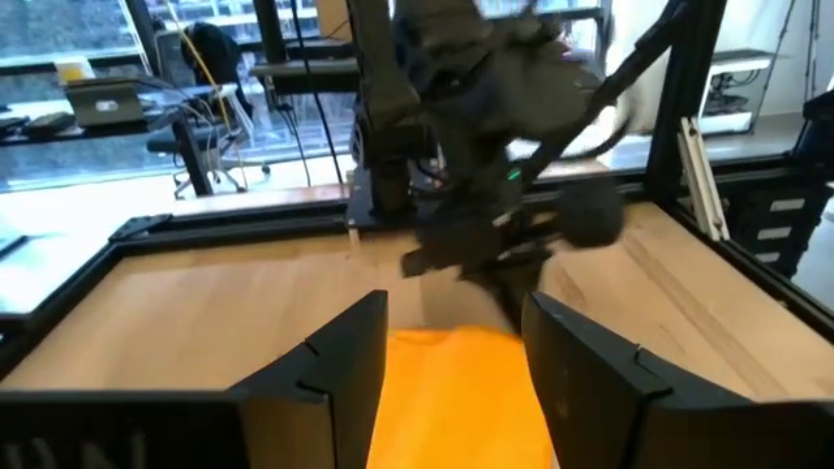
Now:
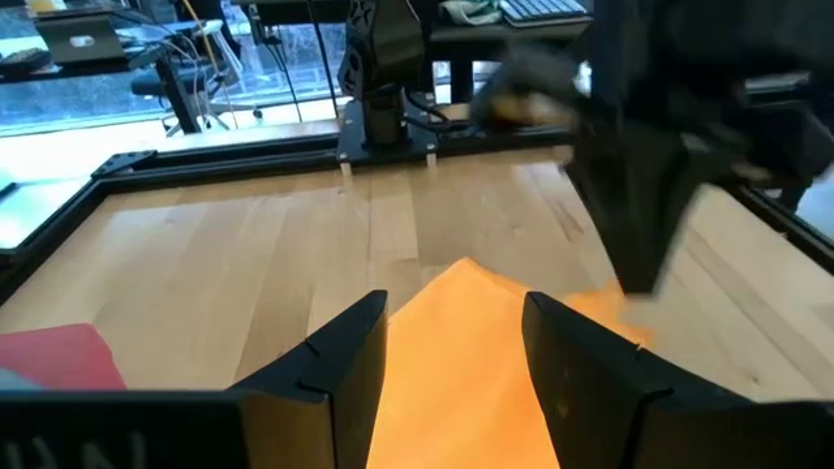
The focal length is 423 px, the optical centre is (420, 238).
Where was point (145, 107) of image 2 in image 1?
[158, 163]
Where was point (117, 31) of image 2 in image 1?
[139, 96]
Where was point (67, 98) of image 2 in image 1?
[83, 153]
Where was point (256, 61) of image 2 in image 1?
[266, 119]
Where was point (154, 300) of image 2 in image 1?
[163, 367]
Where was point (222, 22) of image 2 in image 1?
[236, 85]
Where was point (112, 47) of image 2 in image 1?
[134, 111]
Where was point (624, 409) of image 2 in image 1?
on the gripper
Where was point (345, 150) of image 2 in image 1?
[353, 216]
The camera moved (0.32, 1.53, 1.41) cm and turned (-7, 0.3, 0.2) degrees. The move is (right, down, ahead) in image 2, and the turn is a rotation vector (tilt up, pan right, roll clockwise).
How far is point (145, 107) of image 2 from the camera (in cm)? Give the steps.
Same point in image 1: (158, 163)
Lens distortion: small
Without the rotation = (158, 163) rotated by (7, -0.3, -0.2) degrees = (147, 109)
Parallax in x = 147 − 145 = 2 px, too small to triangulate
Estimated depth ≈ 297.3 cm
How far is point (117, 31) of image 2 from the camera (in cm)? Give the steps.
Same point in image 1: (139, 96)
Lens distortion: small
Without the rotation = (139, 96) rotated by (7, -0.3, -0.2) degrees = (121, 36)
Parallax in y = 36 − 31 = 5 px, too small to triangulate
Estimated depth ≈ 145.6 cm
